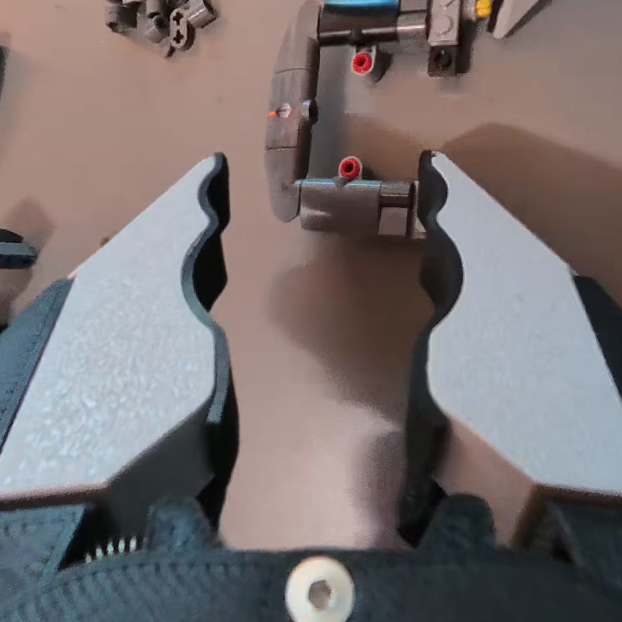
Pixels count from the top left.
(1) Tell me how far into the scene the spot at (160, 44) sits, measured from the camera.
Solution: About 19.2 cm from the camera.
(2) How much extra depth does the spot at (32, 133) have over the spot at (319, 56)?
Solution: 6.5 cm, approximately.
(3) Give me the range from the camera to the C-shaped grey brick assembly at (294, 113).
Solution: Somewhere near 15.9 cm.
(4) What's the range from the camera to the spot at (515, 230)?
Solution: Depth: 10.1 cm.
(5) please estimate depth for the spot at (250, 279)
Solution: Somewhere near 18.4 cm.
